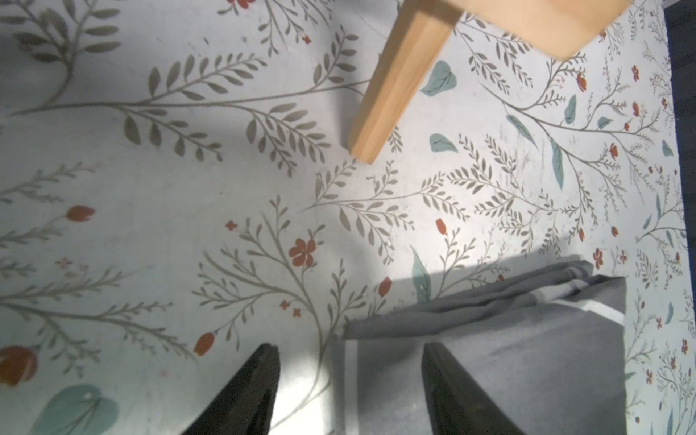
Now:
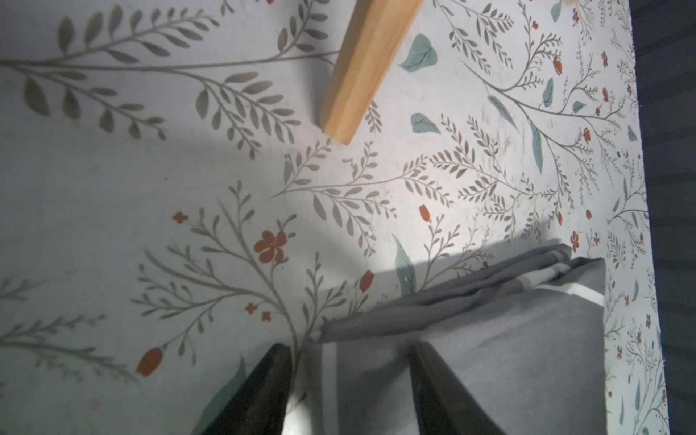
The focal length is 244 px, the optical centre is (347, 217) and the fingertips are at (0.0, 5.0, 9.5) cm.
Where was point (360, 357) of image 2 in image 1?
[378, 355]
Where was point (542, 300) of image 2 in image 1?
[555, 314]
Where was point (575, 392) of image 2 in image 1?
[591, 410]
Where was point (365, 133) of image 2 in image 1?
[387, 153]
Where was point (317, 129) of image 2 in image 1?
[344, 151]
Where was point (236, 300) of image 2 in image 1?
[272, 297]
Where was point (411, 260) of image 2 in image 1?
[427, 270]
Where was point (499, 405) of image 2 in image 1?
[511, 413]
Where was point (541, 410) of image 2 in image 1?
[555, 424]
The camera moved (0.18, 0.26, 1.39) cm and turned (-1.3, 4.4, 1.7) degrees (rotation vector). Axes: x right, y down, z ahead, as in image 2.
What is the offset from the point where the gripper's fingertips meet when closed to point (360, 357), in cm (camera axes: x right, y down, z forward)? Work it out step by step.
Same point in image 1: (378, 355)
Lens distortion: small
Without the rotation = (378, 355) rotated by (1.3, -4.4, -1.7) degrees = (363, 346)
Shift in y = 346 - 357 = -11 px
Pixels from centre = 346 - 217 = 129 px
Depth = (focal length * move down - pixels from centre * move ahead) / shift = (244 * 0.26 - 129 * 1.39) / (-11) = (63.44 - 179.31) / (-11) = -115.87 / (-11) = 10.5 cm
Right of the camera: about 0.6 cm
Down from the camera: about 5.7 cm
From the fingertips = (right, down, depth) - fingertips = (0.6, 5.7, 10.5) - (0.0, 5.0, 9.5) = (0.6, 0.7, 1.0) cm
Is that point where the fingertips would close? maybe
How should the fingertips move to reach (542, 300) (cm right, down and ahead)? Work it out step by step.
Same point in image 1: (555, 314)
Lens distortion: small
Without the rotation = (555, 314) rotated by (1.3, -4.4, -1.7) degrees = (526, 297)
Shift in x = 526 - 542 = -16 px
Pixels from centre = 526 - 347 = 179 px
Depth = (focal length * move right - pixels from centre * move ahead) / shift = (244 * 0.18 - 179 * 1.39) / (-16) = (43.92 - 248.81) / (-16) = -204.89 / (-16) = 12.8 cm
Right of the camera: about 10.3 cm
Down from the camera: about 4.1 cm
From the fingertips = (right, down, depth) - fingertips = (10.3, 4.1, 12.8) - (0.0, 5.0, 9.5) = (10.3, -0.9, 3.3) cm
Is that point where the fingertips would close? no
